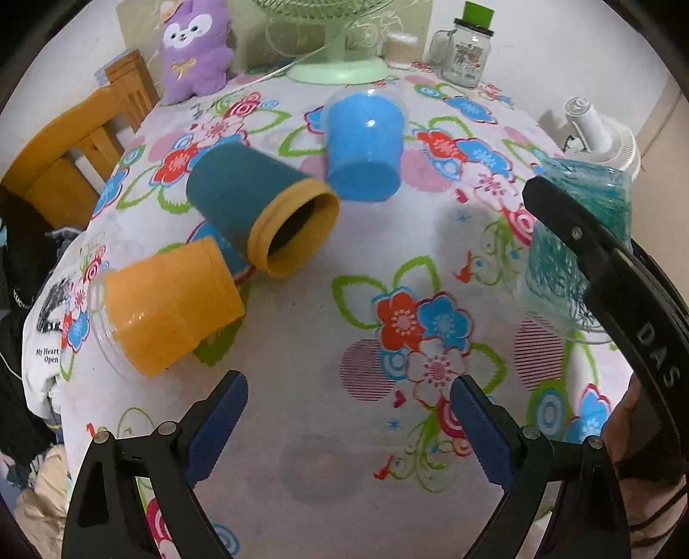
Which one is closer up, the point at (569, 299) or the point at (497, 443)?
The point at (497, 443), it seems.
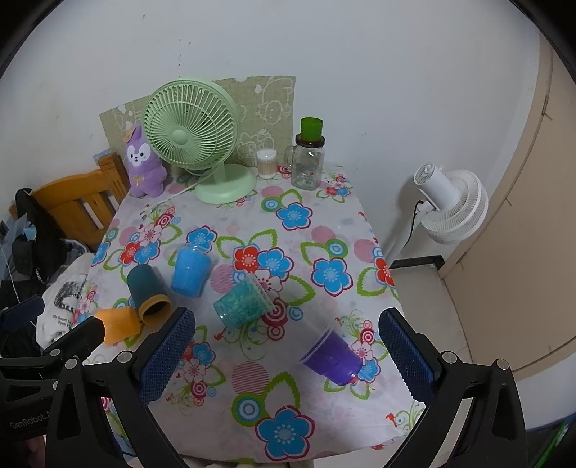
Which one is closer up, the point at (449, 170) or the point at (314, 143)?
The point at (314, 143), it seems.
